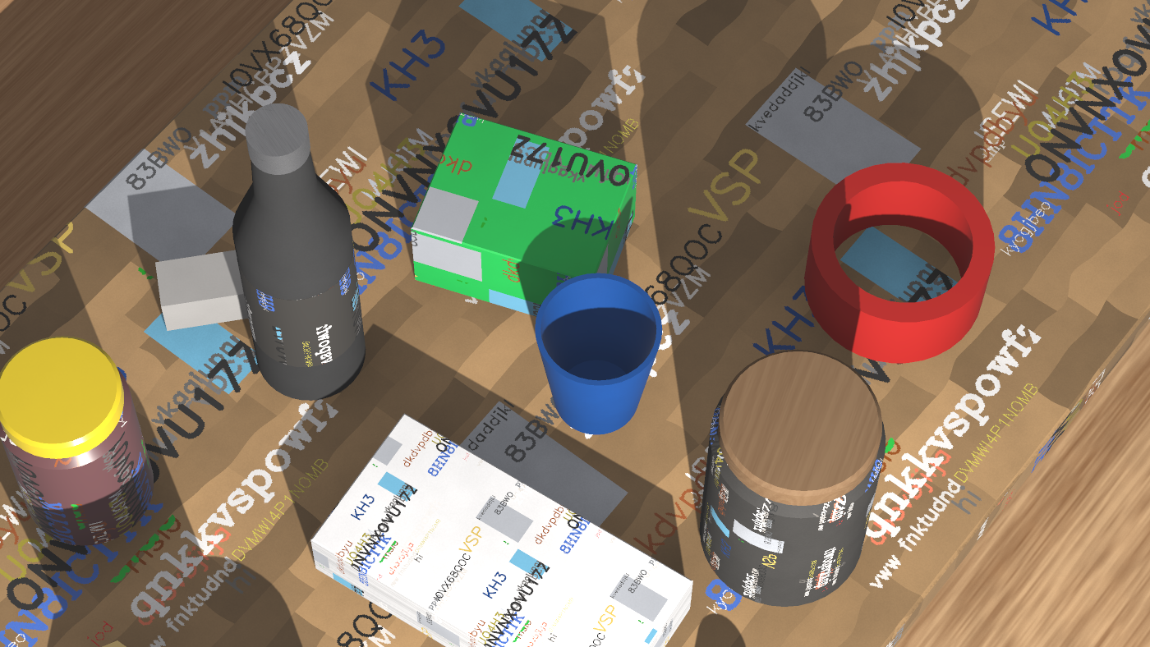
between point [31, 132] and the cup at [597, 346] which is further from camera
point [31, 132]
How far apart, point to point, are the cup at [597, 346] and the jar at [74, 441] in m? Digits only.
0.30
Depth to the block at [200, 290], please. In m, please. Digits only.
1.58
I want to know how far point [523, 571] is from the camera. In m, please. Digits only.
1.49
